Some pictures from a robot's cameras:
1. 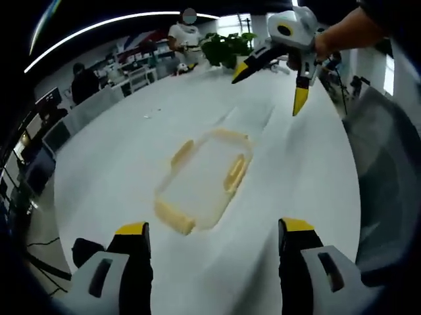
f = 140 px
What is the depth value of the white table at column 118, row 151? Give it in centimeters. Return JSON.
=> {"answer_cm": 30.7}
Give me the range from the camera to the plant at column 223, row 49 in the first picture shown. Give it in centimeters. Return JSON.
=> {"answer_cm": 60.3}
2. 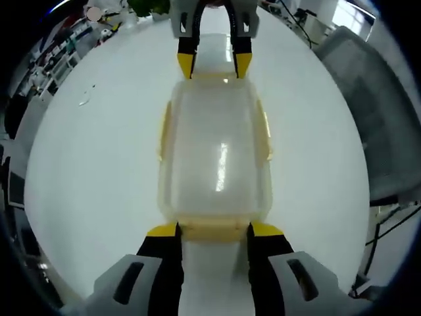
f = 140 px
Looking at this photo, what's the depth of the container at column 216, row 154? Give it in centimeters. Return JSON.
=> {"answer_cm": 14.0}
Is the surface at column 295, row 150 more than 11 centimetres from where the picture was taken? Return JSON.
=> {"answer": true}
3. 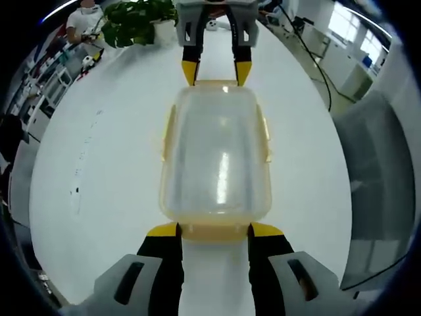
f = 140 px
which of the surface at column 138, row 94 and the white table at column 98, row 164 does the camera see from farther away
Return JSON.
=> {"answer": "surface at column 138, row 94"}
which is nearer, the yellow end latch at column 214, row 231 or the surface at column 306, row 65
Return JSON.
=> {"answer": "yellow end latch at column 214, row 231"}
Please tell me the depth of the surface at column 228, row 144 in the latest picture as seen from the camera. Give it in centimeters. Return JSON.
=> {"answer_cm": 19.6}
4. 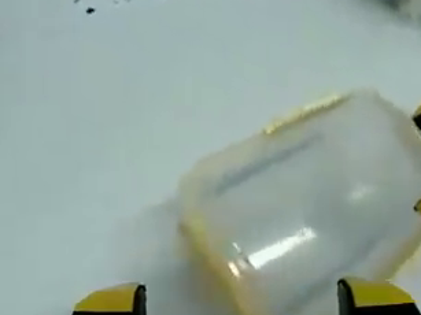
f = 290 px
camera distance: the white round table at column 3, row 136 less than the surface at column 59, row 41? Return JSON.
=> {"answer": true}
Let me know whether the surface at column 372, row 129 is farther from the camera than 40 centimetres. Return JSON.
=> {"answer": false}
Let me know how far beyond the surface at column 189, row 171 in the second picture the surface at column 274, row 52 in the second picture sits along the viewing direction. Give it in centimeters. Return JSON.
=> {"answer_cm": 8.7}
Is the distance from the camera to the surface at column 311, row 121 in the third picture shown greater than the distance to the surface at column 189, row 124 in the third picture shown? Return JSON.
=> {"answer": true}
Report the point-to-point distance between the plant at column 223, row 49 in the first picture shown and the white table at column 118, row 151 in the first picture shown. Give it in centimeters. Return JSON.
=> {"answer_cm": 72.4}
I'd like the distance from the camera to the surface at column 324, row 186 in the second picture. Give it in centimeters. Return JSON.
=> {"answer_cm": 13.0}
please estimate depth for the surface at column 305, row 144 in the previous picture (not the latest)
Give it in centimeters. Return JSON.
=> {"answer_cm": 22.2}
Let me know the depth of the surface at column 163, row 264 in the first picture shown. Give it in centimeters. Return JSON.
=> {"answer_cm": 12.7}
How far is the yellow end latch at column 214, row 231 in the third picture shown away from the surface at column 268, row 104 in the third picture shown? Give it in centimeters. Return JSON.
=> {"answer_cm": 25.6}
